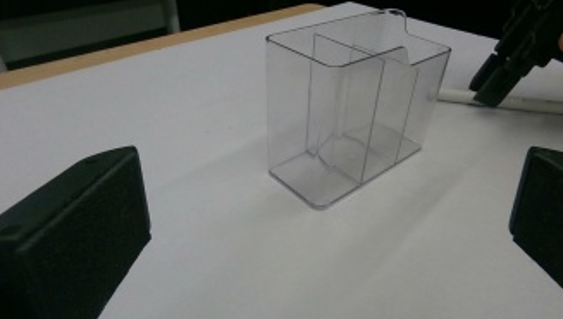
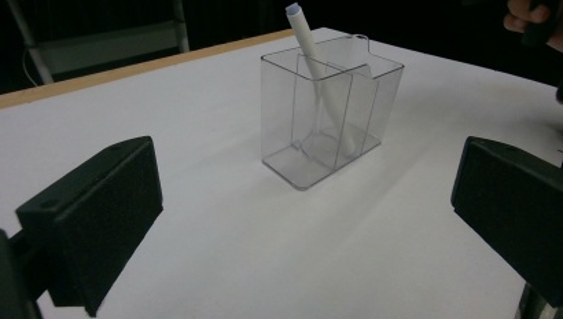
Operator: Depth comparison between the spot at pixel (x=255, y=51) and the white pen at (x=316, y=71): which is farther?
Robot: The spot at pixel (x=255, y=51).
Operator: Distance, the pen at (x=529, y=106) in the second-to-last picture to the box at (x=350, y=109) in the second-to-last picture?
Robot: ~10.4 inches.
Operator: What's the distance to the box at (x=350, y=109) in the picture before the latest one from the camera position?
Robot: ~8.6 inches.
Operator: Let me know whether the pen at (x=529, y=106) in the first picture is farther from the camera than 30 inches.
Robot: No.
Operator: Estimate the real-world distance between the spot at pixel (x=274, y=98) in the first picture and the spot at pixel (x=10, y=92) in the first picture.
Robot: ~12.2 inches.
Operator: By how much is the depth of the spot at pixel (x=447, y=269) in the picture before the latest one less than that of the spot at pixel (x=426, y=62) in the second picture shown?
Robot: 13.4 inches.
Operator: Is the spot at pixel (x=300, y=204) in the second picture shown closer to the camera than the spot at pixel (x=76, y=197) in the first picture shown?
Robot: No.
